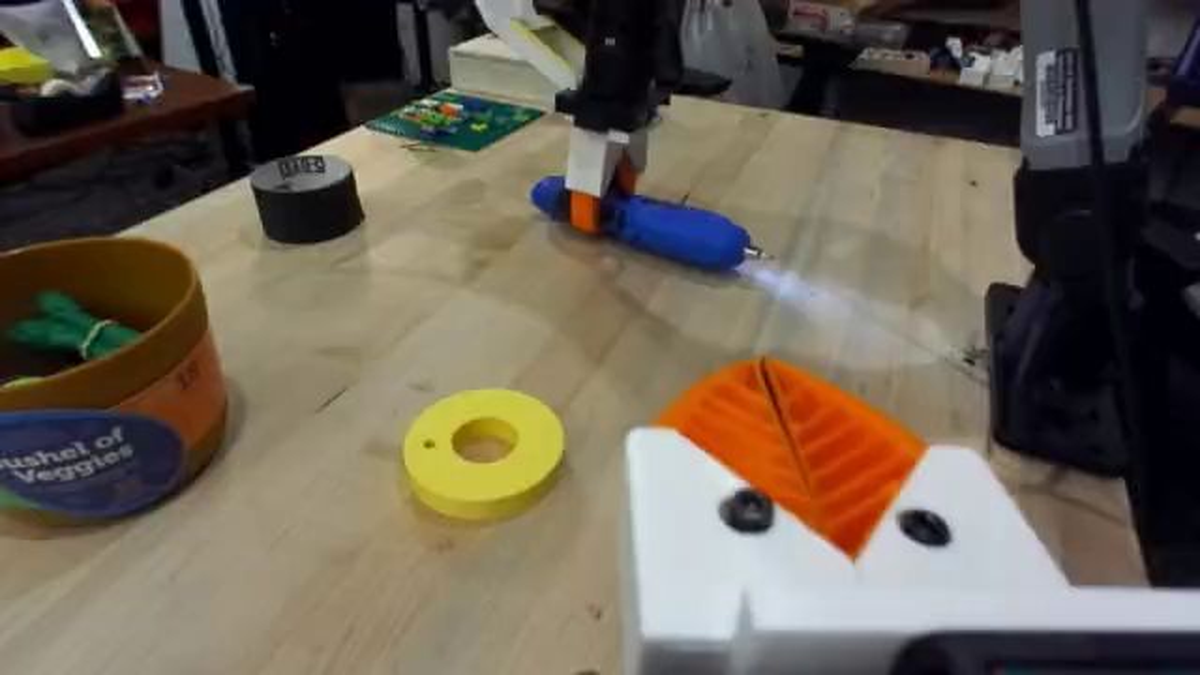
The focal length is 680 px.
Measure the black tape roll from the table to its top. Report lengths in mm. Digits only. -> 46
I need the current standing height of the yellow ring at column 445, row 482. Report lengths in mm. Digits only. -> 16
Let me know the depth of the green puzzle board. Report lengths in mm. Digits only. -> 851
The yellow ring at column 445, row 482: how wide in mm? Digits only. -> 85
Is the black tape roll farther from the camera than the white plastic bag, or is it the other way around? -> white plastic bag
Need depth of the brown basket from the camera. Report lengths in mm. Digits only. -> 328
